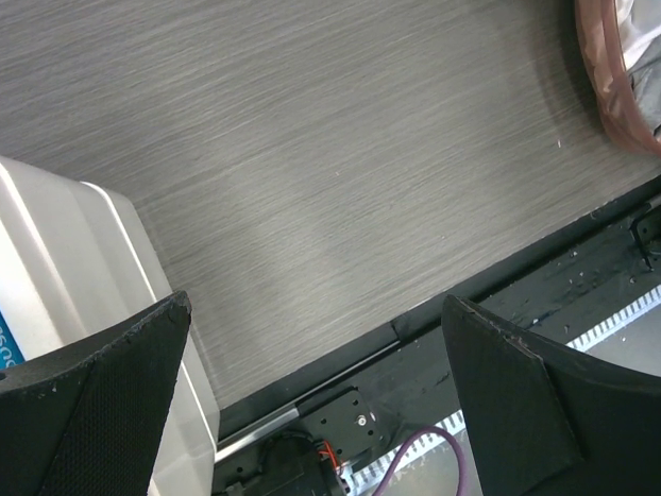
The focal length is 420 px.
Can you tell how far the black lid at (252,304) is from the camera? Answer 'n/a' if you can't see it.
n/a

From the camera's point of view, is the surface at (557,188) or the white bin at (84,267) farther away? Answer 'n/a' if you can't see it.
The surface at (557,188)

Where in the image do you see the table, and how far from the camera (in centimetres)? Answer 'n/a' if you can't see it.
(307,150), 44.8 centimetres

